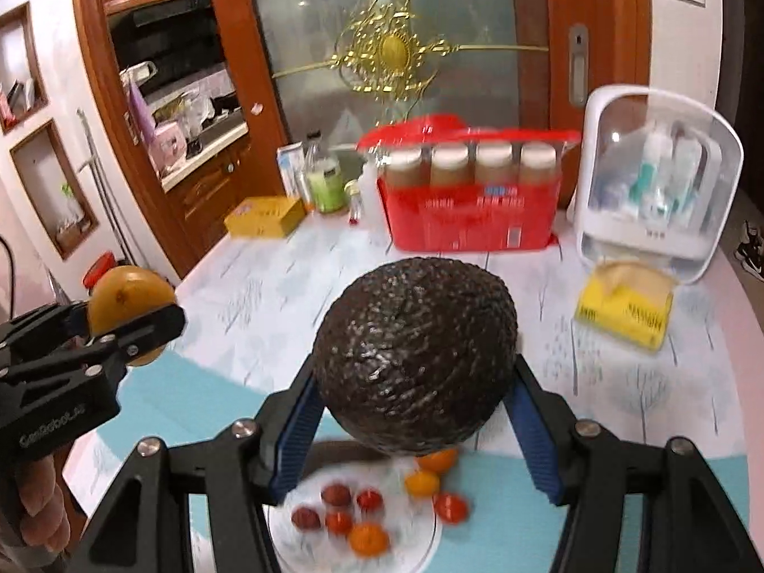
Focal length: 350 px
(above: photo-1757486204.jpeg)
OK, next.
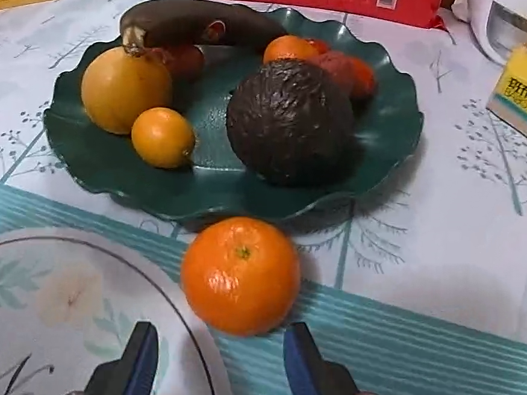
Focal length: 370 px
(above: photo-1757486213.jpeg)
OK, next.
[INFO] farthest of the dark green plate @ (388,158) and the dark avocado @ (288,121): The dark green plate
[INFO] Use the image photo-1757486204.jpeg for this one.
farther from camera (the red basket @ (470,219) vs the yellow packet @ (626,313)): The red basket
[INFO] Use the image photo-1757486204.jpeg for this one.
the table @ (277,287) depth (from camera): 0.595 metres
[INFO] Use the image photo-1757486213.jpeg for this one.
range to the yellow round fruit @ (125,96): 0.187 metres
